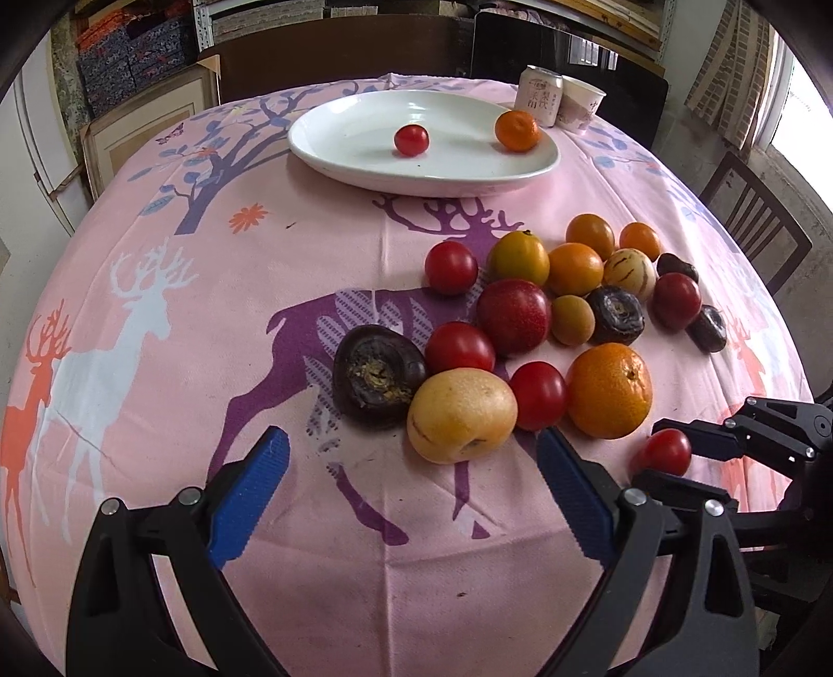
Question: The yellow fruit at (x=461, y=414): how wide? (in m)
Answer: 0.042

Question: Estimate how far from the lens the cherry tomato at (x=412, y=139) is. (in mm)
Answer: 239

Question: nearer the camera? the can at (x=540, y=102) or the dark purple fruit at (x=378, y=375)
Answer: dark purple fruit

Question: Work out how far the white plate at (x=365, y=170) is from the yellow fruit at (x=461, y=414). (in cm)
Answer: 16.4

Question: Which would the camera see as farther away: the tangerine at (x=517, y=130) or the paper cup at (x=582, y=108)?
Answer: paper cup

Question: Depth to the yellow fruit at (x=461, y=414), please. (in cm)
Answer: 10.6

